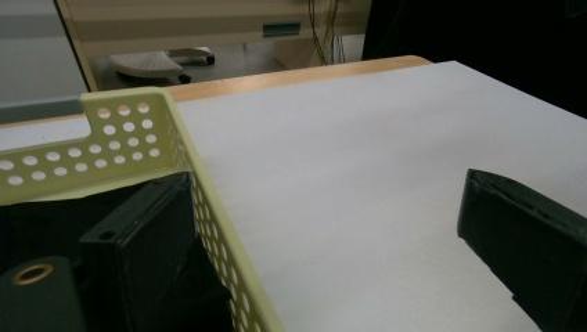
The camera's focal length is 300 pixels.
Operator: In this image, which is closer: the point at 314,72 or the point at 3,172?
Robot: The point at 3,172
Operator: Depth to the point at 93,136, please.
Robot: 25.1 centimetres
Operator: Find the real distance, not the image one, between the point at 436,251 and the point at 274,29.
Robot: 145.7 centimetres
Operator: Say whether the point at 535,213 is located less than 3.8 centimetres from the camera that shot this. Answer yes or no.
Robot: No
